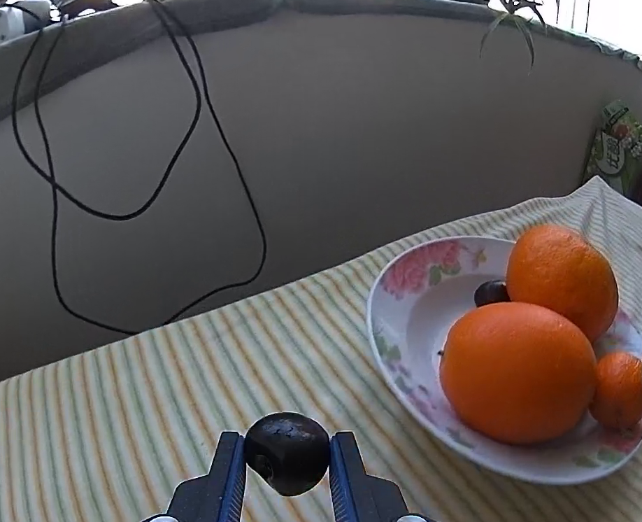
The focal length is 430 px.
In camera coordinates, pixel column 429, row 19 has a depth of 46 centimeters.
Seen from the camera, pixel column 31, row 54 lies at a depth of 27 centimeters.
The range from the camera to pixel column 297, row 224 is 52 centimeters.
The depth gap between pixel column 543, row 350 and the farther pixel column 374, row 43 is 28 centimeters.
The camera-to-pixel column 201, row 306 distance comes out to 50 centimeters.
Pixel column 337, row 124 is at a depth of 48 centimeters.
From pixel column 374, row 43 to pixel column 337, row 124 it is 11 centimeters.
